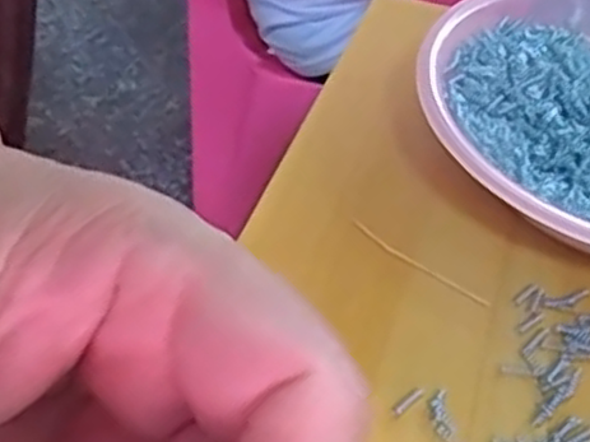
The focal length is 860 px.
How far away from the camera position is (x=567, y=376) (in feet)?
0.843

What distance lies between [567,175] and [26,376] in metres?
0.226

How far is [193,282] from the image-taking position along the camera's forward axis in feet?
0.403

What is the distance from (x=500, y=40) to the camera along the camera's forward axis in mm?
360

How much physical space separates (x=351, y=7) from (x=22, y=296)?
2.038ft

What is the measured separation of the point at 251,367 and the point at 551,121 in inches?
9.66

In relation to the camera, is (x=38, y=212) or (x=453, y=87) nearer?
(x=38, y=212)

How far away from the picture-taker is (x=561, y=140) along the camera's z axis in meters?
0.322

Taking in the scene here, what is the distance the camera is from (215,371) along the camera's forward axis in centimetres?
12.0

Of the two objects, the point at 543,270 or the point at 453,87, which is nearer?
the point at 543,270

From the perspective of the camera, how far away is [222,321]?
0.392 feet

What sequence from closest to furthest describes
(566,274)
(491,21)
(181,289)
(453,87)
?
(181,289), (566,274), (453,87), (491,21)

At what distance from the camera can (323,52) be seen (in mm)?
749

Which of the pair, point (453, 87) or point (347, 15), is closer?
point (453, 87)

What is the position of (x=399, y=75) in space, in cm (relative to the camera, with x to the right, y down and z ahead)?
(4.7, -6.5, 38.7)

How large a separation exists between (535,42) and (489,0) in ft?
0.096

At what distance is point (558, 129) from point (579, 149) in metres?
0.014

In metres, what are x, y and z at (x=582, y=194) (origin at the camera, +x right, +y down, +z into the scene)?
(0.103, -0.010, 0.297)

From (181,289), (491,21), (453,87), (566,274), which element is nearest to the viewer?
(181,289)

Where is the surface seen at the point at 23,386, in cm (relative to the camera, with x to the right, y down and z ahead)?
(-3.9, 2.5, 13.4)

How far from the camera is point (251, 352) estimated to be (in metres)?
0.117

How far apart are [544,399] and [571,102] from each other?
138mm

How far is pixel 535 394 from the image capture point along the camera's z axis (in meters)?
0.255
